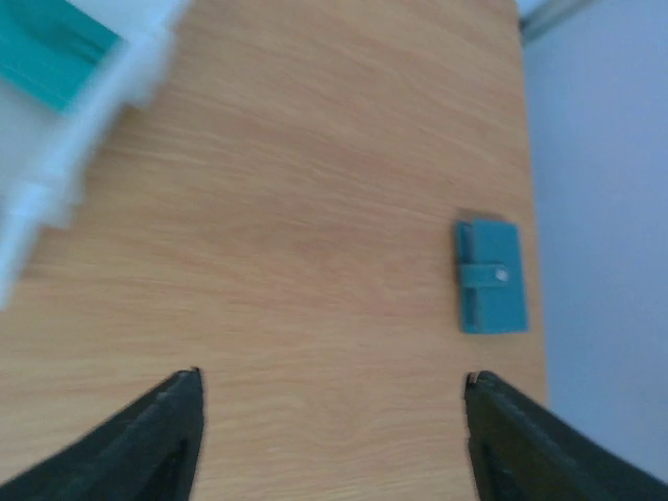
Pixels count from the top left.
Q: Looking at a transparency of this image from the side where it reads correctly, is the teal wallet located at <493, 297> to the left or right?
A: right
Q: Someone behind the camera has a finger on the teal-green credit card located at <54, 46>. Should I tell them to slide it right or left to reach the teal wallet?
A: right
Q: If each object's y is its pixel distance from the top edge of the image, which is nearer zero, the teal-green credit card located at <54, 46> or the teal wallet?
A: the teal-green credit card
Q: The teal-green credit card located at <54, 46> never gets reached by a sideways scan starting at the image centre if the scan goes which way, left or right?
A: right
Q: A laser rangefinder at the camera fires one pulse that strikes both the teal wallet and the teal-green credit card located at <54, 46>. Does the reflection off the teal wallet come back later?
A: yes
